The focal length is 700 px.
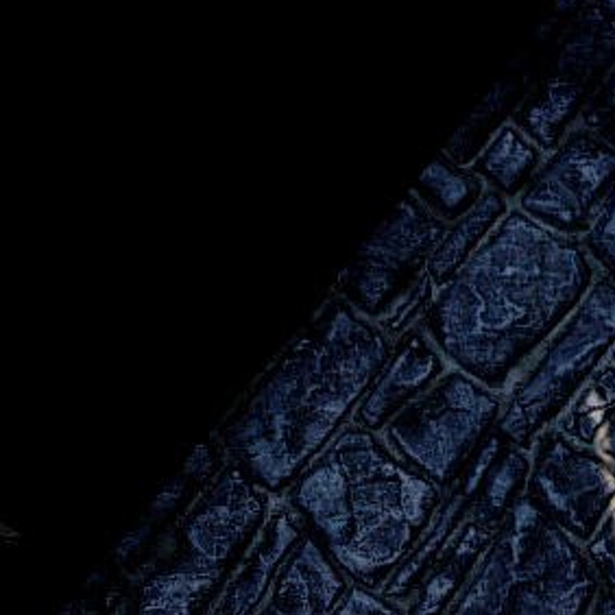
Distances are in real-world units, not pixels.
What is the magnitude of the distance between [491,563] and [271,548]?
145cm

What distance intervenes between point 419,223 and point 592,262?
1370 millimetres

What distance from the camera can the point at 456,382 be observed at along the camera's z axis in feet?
15.3

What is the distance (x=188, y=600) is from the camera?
4.03m

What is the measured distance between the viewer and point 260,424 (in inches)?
174

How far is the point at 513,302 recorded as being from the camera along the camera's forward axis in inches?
194

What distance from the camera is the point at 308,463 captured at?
14.3 ft

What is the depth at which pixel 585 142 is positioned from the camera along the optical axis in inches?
214

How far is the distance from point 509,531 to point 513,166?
2.70 m

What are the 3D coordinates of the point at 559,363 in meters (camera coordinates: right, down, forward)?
(1.82, 0.41, 4.82)

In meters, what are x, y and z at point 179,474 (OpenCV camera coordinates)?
(-0.74, 1.02, 4.26)

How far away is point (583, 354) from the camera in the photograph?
16.0 ft

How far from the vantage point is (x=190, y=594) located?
13.3ft

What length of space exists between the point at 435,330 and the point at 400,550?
1.51m

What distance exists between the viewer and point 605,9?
16.4 feet

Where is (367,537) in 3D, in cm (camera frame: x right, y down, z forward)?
(38, 147, 426)

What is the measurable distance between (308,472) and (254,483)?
0.34 m
